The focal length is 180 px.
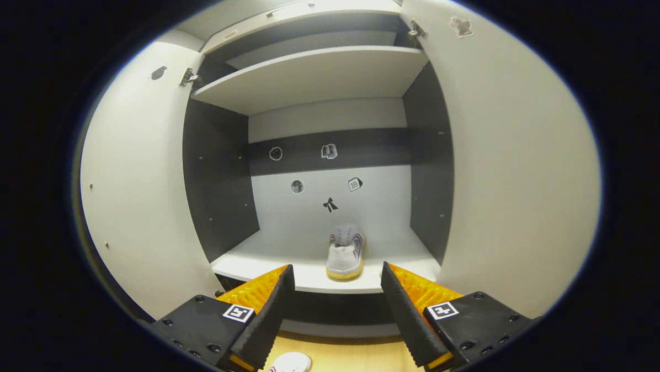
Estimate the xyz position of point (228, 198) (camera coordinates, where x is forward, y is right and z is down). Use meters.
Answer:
(0.419, -0.279, 0.036)

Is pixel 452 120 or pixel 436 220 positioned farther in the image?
pixel 436 220

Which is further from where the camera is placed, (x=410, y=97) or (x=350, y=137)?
(x=350, y=137)

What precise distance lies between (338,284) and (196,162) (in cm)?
40.6

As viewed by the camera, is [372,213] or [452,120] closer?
[452,120]

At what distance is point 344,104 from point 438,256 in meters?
0.510

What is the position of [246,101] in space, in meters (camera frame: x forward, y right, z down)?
(0.397, -0.235, -0.268)

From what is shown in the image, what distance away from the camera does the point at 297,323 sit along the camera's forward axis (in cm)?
29.5

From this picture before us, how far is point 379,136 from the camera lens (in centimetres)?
47.1

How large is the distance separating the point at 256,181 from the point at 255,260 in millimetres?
295

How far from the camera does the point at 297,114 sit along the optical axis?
0.496 m

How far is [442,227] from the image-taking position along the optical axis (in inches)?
10.40

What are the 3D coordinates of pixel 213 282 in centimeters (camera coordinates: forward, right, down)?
(28.2, -28.1, 25.2)

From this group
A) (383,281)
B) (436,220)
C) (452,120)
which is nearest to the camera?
(383,281)

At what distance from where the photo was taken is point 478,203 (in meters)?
0.151

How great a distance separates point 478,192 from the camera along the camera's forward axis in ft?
0.500

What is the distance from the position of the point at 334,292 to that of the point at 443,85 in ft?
1.393

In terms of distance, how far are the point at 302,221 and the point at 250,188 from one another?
0.211 m

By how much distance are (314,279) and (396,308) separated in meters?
0.229

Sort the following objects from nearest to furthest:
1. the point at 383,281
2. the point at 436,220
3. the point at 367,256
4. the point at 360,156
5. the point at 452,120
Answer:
the point at 383,281
the point at 452,120
the point at 436,220
the point at 367,256
the point at 360,156

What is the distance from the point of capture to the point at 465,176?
0.596 ft

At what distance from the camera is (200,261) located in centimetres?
27.1

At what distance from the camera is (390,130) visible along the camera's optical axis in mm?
464
